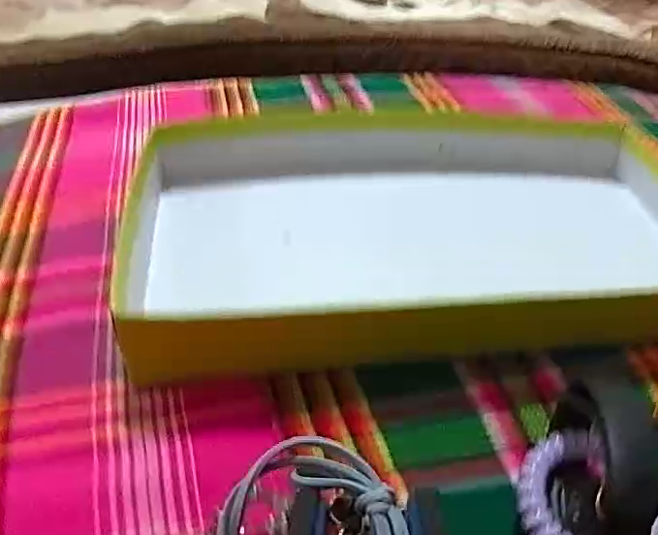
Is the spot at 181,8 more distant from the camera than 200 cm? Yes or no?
No

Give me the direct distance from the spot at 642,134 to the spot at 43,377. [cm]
42.3 cm

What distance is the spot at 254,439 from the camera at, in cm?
18.7 cm

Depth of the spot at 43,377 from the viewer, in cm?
20.2 cm

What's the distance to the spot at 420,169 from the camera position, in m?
0.326 m

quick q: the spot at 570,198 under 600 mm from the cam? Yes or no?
Yes

